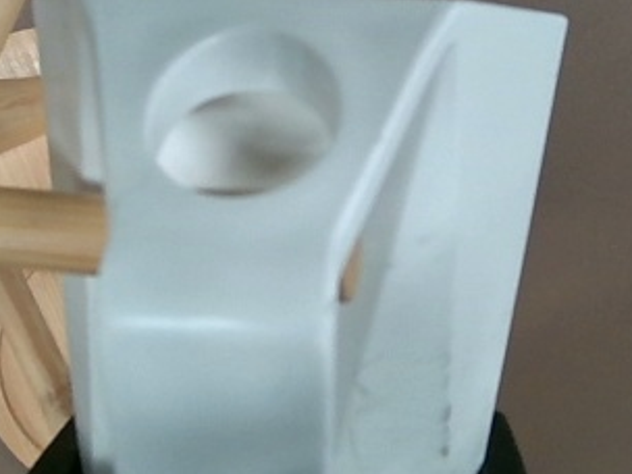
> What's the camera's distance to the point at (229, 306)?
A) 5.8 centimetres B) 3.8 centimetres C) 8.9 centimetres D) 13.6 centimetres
C) 8.9 centimetres
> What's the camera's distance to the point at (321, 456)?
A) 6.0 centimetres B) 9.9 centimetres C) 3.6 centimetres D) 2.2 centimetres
B) 9.9 centimetres
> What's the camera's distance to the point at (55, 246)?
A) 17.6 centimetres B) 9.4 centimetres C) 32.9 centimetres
B) 9.4 centimetres
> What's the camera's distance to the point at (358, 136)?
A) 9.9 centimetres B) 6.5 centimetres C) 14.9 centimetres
A) 9.9 centimetres
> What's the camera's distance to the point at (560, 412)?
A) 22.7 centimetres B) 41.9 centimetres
B) 41.9 centimetres
